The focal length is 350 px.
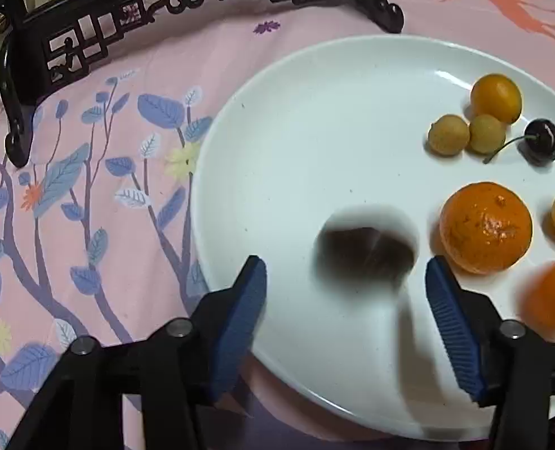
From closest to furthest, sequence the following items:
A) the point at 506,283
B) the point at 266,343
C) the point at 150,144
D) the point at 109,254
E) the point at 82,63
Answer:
the point at 266,343
the point at 506,283
the point at 109,254
the point at 150,144
the point at 82,63

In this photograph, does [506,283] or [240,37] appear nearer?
[506,283]

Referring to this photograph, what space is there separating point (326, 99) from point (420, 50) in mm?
86

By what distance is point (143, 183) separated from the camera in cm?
20.7

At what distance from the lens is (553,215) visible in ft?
0.479

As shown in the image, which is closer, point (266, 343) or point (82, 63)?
point (266, 343)

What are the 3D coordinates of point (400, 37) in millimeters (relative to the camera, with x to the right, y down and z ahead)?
(87, -137, 215)

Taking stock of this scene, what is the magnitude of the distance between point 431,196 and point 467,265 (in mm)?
52

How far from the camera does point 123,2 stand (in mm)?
240

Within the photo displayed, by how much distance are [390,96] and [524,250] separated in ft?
0.457

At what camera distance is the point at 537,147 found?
0.556 ft

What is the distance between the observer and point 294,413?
135 millimetres

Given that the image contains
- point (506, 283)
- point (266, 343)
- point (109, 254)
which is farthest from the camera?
point (109, 254)

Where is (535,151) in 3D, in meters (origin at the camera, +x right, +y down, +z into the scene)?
(0.163, -0.043, 0.172)

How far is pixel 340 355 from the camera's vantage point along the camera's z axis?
13.4 cm

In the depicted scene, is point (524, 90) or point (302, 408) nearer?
point (302, 408)

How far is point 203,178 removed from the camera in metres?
0.160

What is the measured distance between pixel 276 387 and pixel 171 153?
6.09 inches

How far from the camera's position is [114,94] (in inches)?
10.03

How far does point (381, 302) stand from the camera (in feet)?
0.498

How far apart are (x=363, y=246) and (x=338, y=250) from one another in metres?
0.013

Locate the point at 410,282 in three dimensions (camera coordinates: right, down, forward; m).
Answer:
(0.062, 0.029, 0.155)

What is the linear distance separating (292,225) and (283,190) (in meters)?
0.021
